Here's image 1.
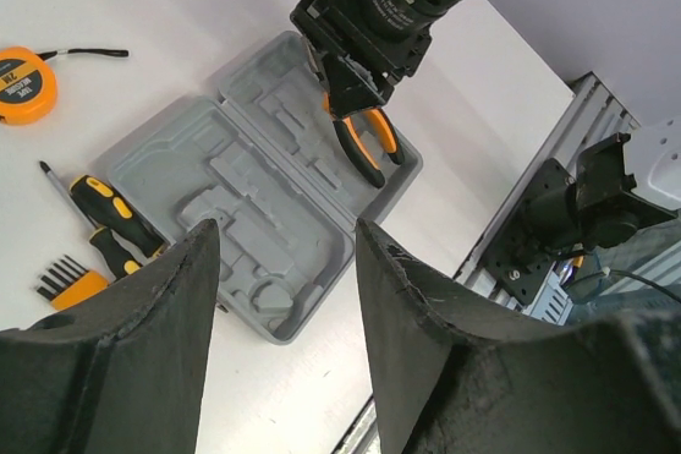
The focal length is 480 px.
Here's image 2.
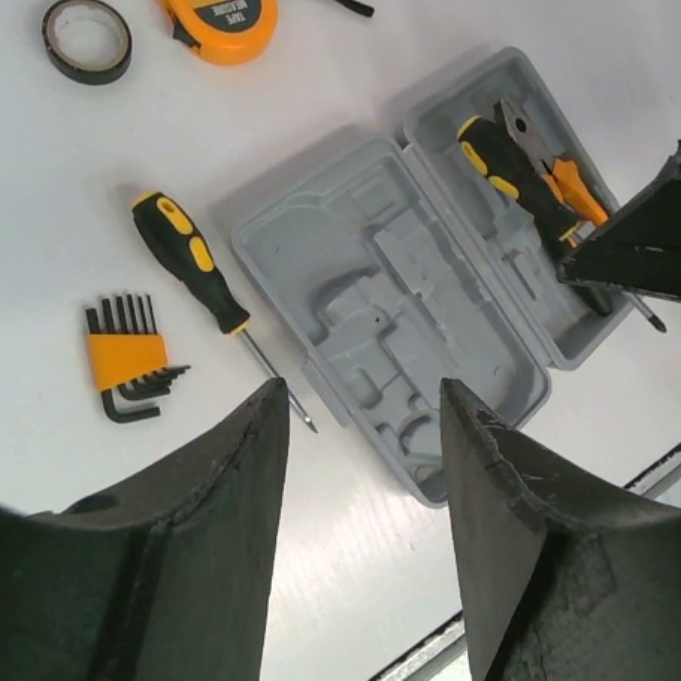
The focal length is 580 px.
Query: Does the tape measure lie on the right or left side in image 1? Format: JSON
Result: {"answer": "left"}
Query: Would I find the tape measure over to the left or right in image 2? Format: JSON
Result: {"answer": "left"}
